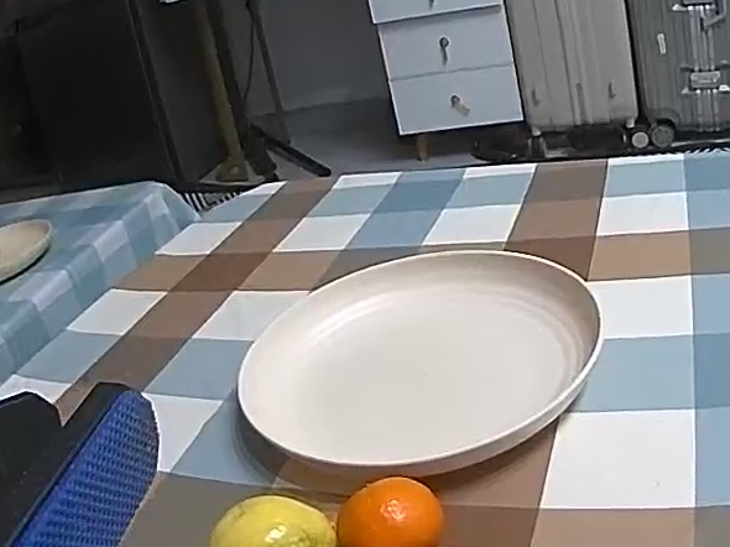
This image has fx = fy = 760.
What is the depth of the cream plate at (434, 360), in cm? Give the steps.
Real size ≈ 19.5 cm
Edges: (242, 410), (601, 320)
Apparent size = √((601 - 242)² + (410 - 320)²) = 370 px
Distance = focal length × real size / apparent size = 760 × 19.5 / 370 = 40.1 cm
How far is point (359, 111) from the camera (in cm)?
255.3
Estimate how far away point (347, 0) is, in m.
2.42
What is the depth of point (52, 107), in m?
2.27
